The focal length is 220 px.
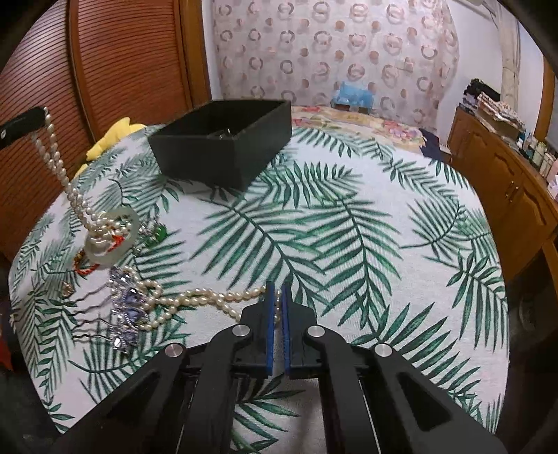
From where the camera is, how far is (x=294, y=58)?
1.472 m

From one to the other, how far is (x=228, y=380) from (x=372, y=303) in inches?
4.10

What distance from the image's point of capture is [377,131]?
0.998 metres

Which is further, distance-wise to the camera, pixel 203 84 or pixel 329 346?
pixel 203 84

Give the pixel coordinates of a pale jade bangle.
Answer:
[111,240]

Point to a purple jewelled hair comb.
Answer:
(121, 314)

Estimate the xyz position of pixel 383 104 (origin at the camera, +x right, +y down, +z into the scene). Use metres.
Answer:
(0.949, -1.175, 1.505)

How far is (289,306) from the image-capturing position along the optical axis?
0.319ft

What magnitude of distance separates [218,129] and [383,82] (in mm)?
1890

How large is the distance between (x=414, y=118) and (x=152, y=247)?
2.130 metres

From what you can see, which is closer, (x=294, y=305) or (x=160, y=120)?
(x=294, y=305)

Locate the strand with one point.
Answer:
(56, 164)

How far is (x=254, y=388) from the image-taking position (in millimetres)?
96

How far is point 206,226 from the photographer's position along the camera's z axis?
17.6cm

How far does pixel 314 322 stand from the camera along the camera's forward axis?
89 millimetres

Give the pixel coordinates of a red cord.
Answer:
(88,270)

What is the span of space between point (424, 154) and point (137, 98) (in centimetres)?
152.7

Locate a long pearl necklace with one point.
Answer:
(209,298)

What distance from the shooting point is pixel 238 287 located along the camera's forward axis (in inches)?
5.47

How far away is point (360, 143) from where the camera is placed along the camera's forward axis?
266 millimetres

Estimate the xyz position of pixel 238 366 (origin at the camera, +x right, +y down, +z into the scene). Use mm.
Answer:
(-14, 45, 64)
